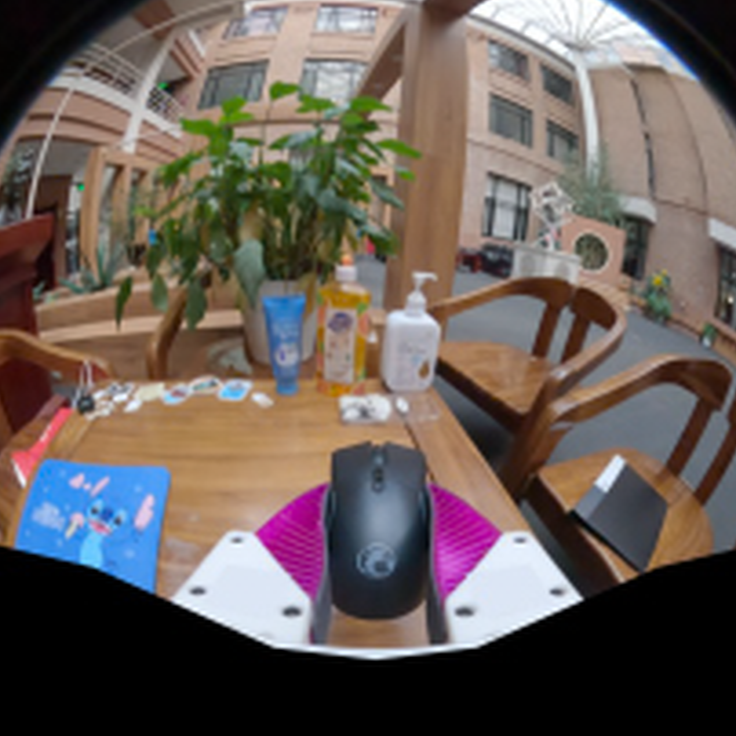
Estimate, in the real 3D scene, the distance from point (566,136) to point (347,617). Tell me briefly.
Taking depth into account, point (566,136) and point (347,617) are 926.9 cm apart.
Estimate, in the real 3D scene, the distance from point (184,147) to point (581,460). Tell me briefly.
Taking depth into account, point (184,147) and point (581,460) are 748.0 cm apart.
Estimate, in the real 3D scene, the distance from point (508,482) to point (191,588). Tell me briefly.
Taking depth into account, point (508,482) and point (191,588) are 75.9 cm apart.
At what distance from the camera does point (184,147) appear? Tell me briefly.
Point (184,147) sits 443.6 cm from the camera.
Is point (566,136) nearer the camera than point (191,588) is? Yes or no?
no
